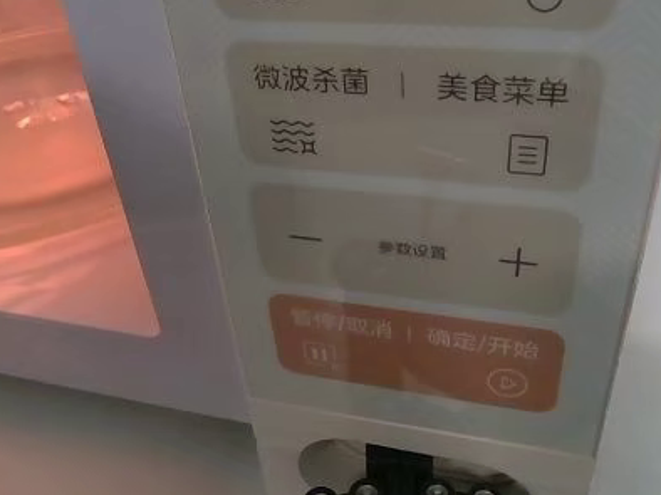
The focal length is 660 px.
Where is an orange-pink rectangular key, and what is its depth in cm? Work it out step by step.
Position in the image: (413, 356)
Edges: (273, 332), (561, 373)
Apparent size = sqrt((561 - 273)^2 + (373 - 332)^2) = 291 px
Real size: about 5.9 cm
Distance from the camera = focal length * real size / apparent size = 660 * 5.9 / 291 = 13.4 cm
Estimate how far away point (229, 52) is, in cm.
10.7
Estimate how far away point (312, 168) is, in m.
0.11
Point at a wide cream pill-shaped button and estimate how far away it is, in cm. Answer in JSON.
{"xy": [331, 465], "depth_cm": 16.9}
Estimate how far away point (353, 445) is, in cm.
15.7
